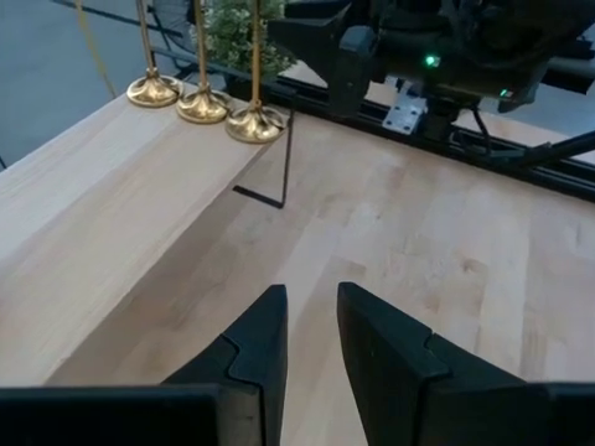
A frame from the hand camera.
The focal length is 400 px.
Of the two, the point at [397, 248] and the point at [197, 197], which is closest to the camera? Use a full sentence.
Between the point at [397, 248] and the point at [197, 197], the one that comes first in depth is the point at [197, 197].
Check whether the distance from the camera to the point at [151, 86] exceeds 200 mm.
Yes.
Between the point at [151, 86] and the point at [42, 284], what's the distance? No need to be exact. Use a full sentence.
The estimated distance from the point at [42, 284] to the point at [151, 86] is 274 mm.
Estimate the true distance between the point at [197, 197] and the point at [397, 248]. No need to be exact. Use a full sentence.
Going straight from the point at [197, 197] to the point at [397, 248] covers 290 mm.
